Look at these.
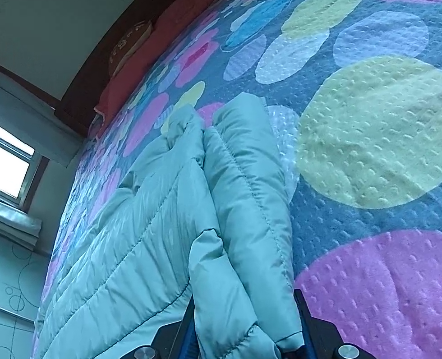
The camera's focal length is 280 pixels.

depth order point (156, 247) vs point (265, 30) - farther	point (265, 30)
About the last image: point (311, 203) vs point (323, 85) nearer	point (311, 203)
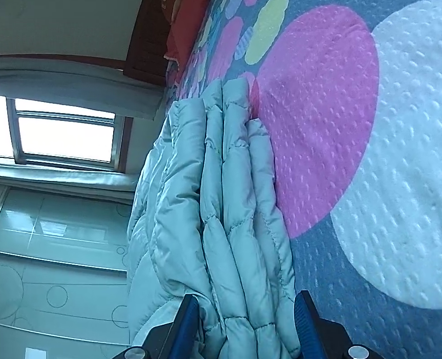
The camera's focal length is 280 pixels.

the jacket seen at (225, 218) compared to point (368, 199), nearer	point (368, 199)
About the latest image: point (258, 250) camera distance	13 cm
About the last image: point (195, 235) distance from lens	14 cm
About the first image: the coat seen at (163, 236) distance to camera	15 cm
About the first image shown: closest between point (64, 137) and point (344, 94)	point (344, 94)
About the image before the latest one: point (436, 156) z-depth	9 cm
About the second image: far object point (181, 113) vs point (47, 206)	point (47, 206)
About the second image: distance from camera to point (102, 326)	181 cm
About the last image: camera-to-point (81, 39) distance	161 cm
